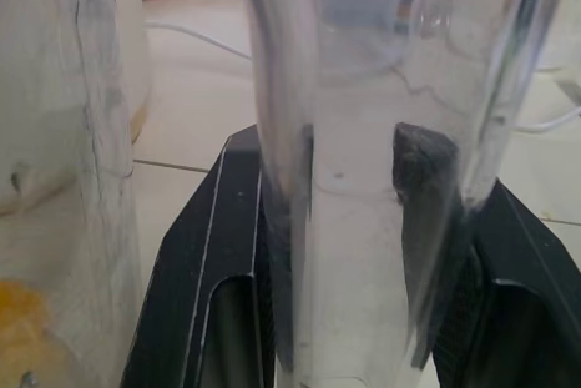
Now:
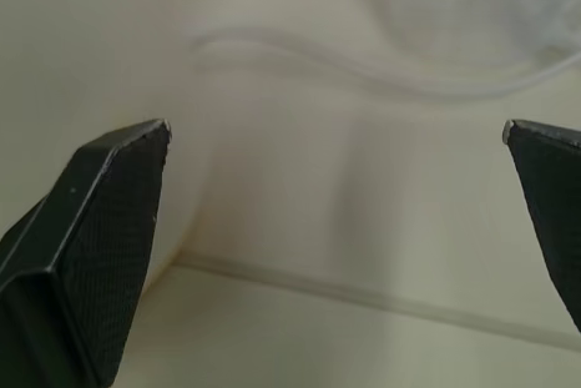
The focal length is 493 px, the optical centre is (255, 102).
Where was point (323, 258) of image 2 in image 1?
[214, 149]
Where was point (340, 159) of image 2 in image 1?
[231, 104]
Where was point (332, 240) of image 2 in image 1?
[221, 140]
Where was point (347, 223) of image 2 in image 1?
[232, 133]
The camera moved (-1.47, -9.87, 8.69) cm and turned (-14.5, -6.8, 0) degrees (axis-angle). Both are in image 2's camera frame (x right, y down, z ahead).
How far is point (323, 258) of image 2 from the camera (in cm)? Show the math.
Match in image 1: (214, 149)
Lens distortion: small
Without the rotation = (214, 149) rotated by (14.5, 6.8, 0) degrees = (273, 23)
Disparity in y = 23 - 258 = -235 px
Pixels from centre = 23 - 102 = -79 px
Depth = (focal length · move down - pixels from centre · move ahead) / disparity = (493 · (-9.87) - (-79) · 8.69) / (-235) = (-4865.91 - (-686.51)) / (-235) = -4179.4 / (-235) = 17.8 cm
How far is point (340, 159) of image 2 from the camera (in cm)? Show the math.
Match in image 1: (231, 104)
Lens distortion: small
Without the rotation = (231, 104) rotated by (14.5, 6.8, 0) degrees = (290, -24)
Disparity in y = -24 - 159 = -183 px
Pixels from centre = -24 - 102 = -126 px
Depth = (focal length · move down - pixels from centre · move ahead) / disparity = (493 · (-9.87) - (-126) · 8.69) / (-183) = (-4865.91 - (-1094.94)) / (-183) = -3770.97 / (-183) = 20.6 cm
